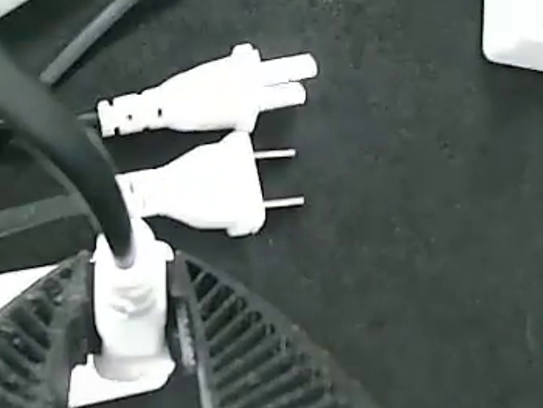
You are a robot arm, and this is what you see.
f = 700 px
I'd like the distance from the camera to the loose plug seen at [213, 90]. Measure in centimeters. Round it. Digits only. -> 16
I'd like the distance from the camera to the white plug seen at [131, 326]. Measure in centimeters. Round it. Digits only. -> 12
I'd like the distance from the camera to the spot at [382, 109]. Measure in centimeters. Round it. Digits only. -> 19
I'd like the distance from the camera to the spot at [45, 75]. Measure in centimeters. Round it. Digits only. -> 16
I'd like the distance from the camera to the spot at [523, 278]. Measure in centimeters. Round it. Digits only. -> 20
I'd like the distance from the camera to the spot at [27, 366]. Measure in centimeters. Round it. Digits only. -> 10
